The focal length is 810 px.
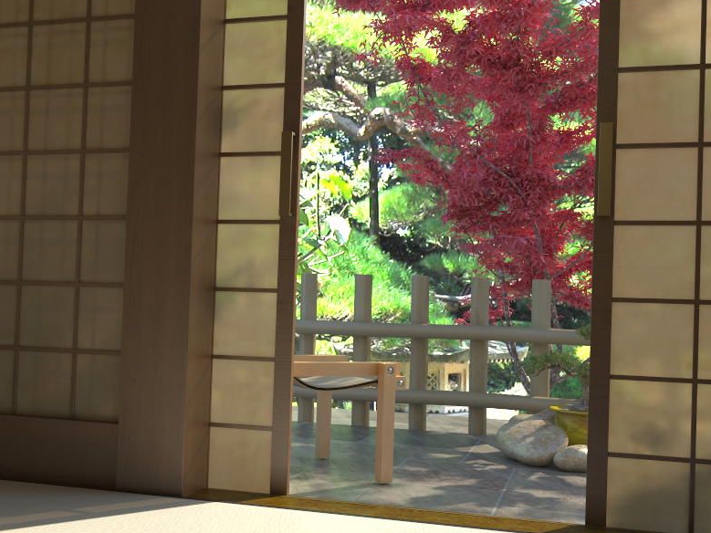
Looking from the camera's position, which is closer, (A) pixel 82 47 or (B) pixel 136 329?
(B) pixel 136 329

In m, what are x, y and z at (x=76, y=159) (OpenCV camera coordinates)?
(-1.05, -0.40, 3.08)

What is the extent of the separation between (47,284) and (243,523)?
1.26m

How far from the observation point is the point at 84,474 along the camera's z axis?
293cm

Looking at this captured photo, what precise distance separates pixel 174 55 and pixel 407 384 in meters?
6.41

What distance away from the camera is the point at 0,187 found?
124 inches

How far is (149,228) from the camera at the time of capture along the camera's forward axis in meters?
2.87

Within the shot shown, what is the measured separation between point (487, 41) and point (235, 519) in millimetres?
3678

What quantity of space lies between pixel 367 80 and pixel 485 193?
3741mm

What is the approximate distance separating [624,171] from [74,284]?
200cm

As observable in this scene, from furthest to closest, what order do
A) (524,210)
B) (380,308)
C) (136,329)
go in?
(380,308)
(524,210)
(136,329)

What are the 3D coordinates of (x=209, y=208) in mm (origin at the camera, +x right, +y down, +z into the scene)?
(-529, -209, 2948)

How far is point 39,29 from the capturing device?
316cm

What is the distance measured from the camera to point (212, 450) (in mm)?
2966

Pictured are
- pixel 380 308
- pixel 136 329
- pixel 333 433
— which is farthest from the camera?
pixel 380 308

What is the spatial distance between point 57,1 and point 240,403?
169cm

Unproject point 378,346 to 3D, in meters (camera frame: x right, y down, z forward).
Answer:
(0.25, 0.88, 8.88)

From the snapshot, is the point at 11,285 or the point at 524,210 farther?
the point at 524,210

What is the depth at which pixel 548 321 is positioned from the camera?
5.20 m

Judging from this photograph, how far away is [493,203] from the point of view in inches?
224

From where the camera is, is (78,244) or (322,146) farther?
(322,146)

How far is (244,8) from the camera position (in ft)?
9.99

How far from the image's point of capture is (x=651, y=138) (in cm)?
262
